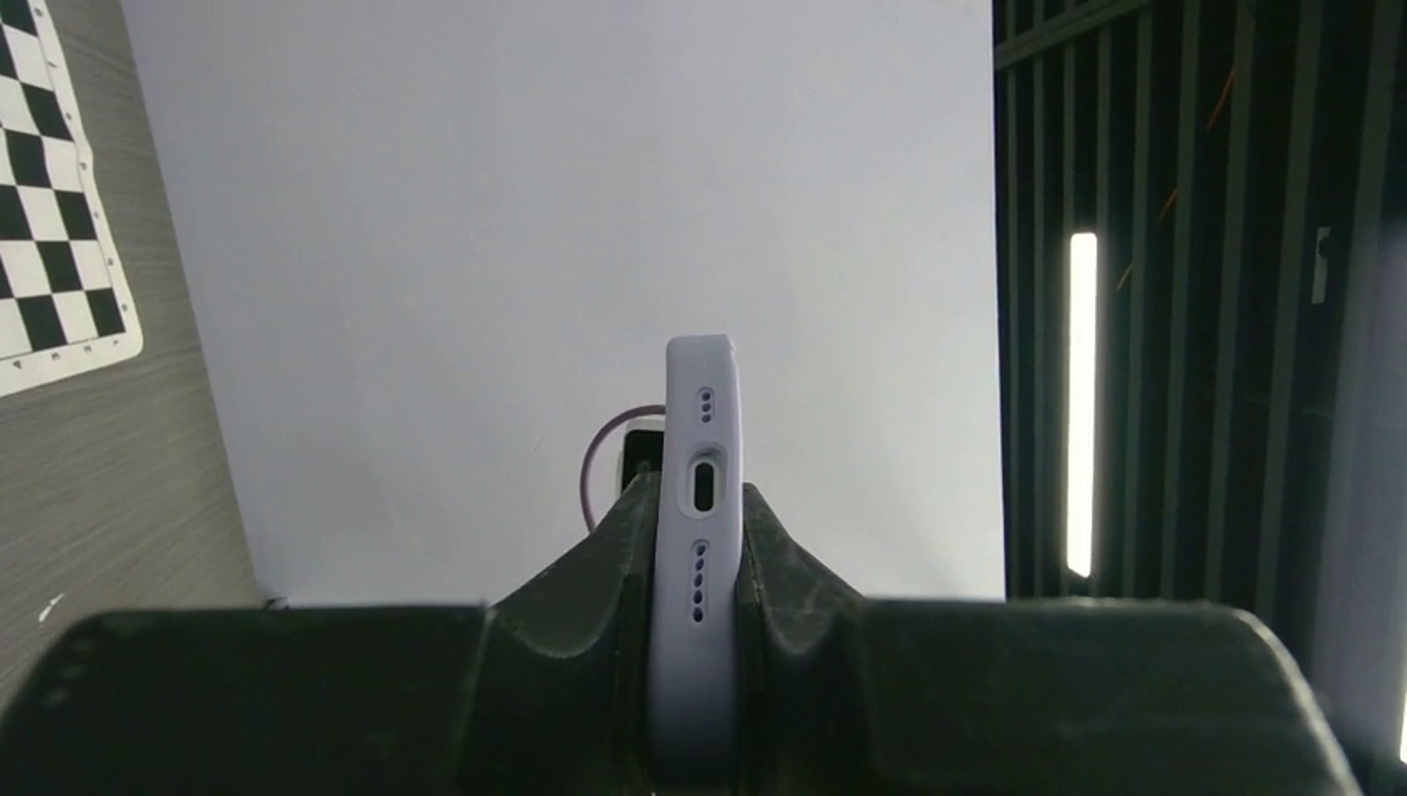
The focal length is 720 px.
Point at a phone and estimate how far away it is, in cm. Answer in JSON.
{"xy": [691, 675], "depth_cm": 8.6}
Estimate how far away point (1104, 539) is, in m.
2.385
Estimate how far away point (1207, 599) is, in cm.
201.6
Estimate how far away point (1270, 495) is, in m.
1.754
